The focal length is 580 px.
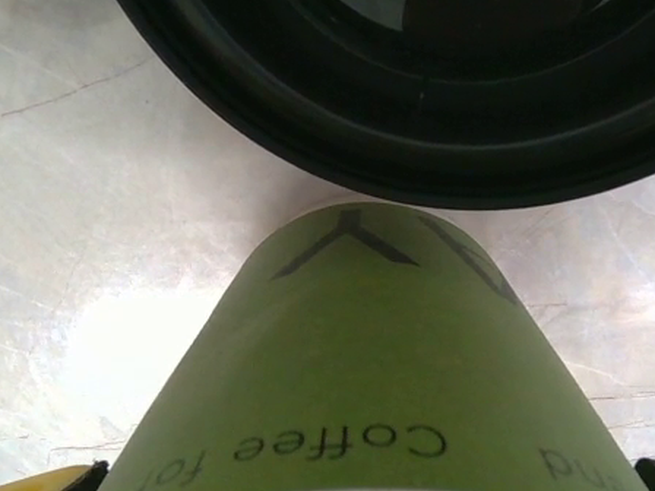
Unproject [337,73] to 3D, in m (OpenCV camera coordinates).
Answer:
(0.001, -0.022, 0.075)

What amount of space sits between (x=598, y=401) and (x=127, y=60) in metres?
0.15

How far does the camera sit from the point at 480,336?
7.5 cm

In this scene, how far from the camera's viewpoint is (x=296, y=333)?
0.08 m

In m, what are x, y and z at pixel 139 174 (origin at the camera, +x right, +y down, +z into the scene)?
(-0.042, -0.016, 0.133)

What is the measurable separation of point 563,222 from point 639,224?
1.8 centimetres

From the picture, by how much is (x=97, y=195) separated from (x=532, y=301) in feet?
0.35

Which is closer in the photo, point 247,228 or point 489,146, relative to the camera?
point 489,146

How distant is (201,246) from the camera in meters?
0.14

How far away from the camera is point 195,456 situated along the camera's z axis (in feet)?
0.20

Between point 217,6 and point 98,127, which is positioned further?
point 98,127

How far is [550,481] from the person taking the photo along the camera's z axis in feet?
0.17

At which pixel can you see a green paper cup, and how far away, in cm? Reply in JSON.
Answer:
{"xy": [369, 392], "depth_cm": 6.3}

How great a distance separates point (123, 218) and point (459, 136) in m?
0.09

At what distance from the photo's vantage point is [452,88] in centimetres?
7.5

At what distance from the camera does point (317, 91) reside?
0.07 meters

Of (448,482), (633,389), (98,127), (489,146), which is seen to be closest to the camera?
(448,482)

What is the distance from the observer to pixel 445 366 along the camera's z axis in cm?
6.8
